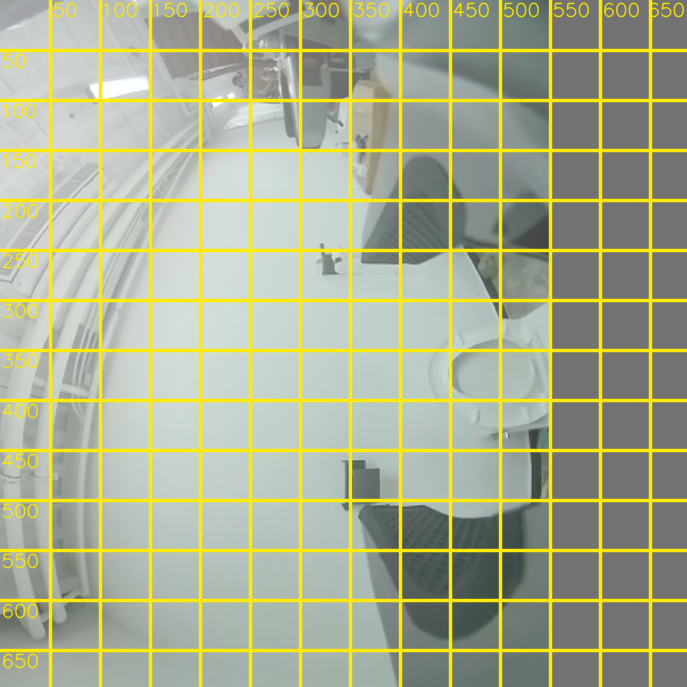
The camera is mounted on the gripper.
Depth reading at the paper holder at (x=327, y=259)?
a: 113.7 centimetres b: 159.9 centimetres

a

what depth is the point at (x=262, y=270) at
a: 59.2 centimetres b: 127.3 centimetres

b

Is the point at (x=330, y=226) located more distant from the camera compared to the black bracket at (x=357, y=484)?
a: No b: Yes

b

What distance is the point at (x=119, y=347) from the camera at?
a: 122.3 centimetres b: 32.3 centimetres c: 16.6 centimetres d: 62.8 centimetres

a

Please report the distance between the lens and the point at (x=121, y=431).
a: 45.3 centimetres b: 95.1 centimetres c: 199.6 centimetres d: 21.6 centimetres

b

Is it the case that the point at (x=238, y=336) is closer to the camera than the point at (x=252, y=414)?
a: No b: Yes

a

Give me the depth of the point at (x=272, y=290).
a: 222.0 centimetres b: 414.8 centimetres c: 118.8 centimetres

c

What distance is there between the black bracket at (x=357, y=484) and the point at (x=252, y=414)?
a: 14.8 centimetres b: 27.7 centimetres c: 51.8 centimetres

c

